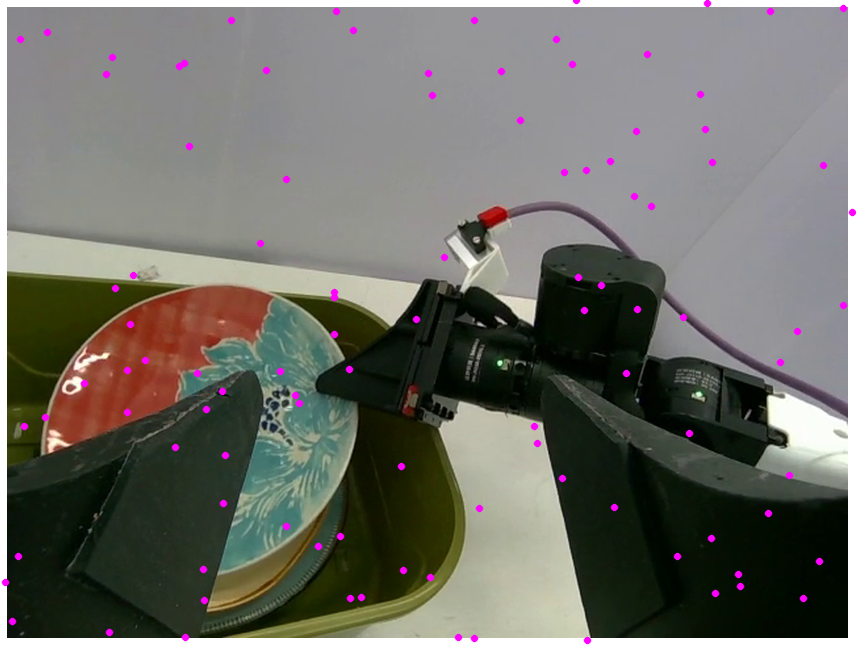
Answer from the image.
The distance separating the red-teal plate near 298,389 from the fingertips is 26.4cm.
